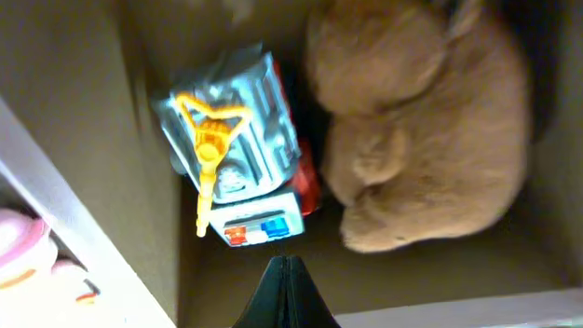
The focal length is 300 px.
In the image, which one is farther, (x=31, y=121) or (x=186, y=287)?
(x=186, y=287)

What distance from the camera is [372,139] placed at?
107 millimetres

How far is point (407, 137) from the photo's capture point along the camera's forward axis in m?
0.105

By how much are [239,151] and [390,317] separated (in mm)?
99

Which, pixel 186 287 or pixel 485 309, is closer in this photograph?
pixel 485 309

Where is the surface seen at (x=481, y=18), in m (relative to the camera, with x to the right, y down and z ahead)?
(0.062, -0.048, 0.098)

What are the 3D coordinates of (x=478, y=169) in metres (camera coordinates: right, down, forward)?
(0.066, 0.002, 0.107)

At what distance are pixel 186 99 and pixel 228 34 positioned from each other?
6.9 centimetres

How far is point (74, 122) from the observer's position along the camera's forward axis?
10.5 cm

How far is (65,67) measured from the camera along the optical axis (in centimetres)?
10.6

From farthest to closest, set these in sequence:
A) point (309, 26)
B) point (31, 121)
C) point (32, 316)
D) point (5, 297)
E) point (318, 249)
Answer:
point (32, 316), point (5, 297), point (318, 249), point (309, 26), point (31, 121)

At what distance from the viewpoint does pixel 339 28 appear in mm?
105

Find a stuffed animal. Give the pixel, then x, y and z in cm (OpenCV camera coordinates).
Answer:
[419, 136], at (4.4, -0.9, 10.4)

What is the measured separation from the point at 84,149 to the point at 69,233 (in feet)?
0.097

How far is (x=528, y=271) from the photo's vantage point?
13.5 centimetres

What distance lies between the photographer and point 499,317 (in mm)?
124

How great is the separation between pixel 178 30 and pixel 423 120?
5.07 inches

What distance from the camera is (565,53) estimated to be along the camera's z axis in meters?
0.112
